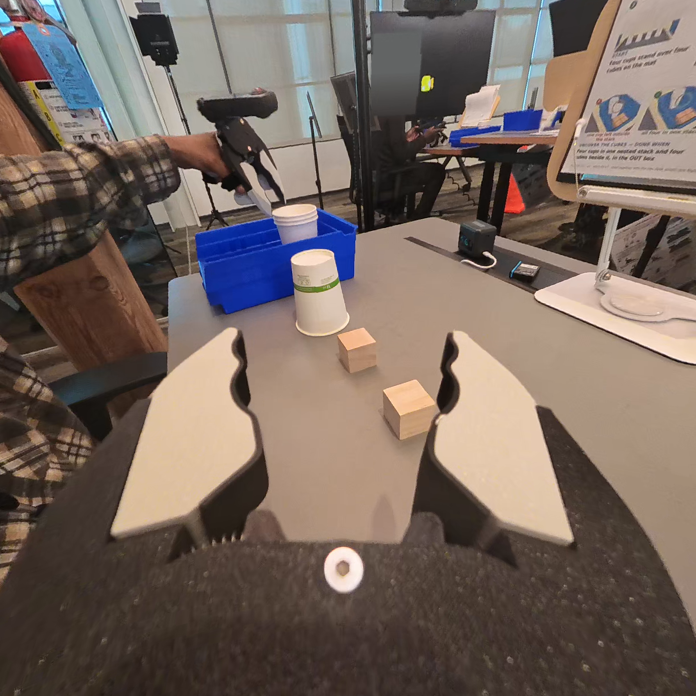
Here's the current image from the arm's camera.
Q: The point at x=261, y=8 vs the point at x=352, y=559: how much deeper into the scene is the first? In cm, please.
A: 386.5
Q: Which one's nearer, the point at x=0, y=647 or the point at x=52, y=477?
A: point at x=0, y=647
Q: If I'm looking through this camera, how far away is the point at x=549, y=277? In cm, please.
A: 57.5
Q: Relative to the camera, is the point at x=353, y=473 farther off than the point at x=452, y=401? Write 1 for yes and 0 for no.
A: 1
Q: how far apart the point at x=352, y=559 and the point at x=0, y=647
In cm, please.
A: 5.0
